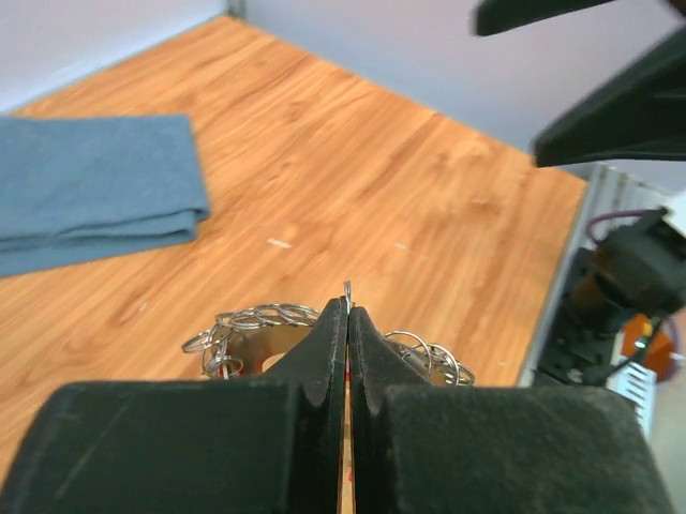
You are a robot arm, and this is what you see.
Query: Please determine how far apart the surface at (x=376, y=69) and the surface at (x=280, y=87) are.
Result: 19.9 centimeters
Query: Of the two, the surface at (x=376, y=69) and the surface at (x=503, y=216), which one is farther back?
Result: the surface at (x=376, y=69)
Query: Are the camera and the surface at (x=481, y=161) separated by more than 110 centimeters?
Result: no
